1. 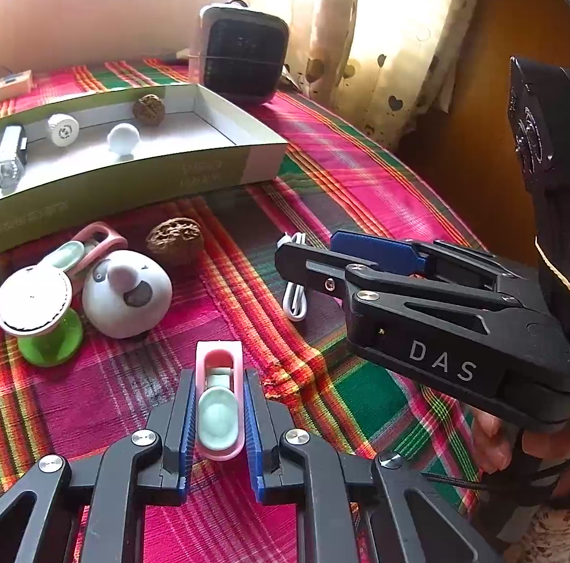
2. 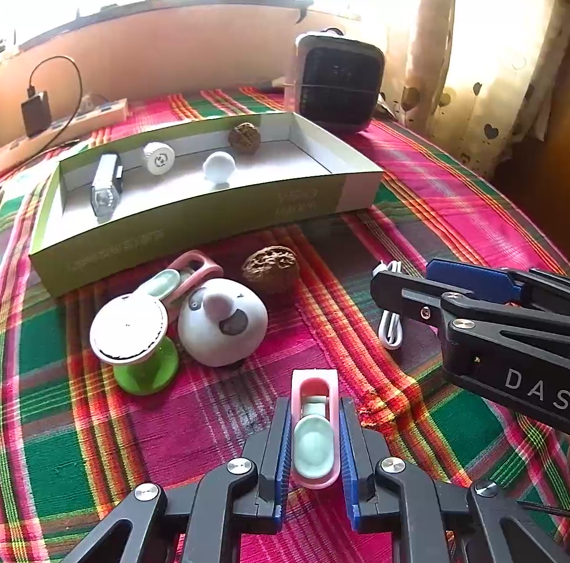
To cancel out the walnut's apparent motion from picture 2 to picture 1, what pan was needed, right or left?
left
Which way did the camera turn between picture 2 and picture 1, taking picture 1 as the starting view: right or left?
left
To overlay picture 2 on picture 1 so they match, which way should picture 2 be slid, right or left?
left
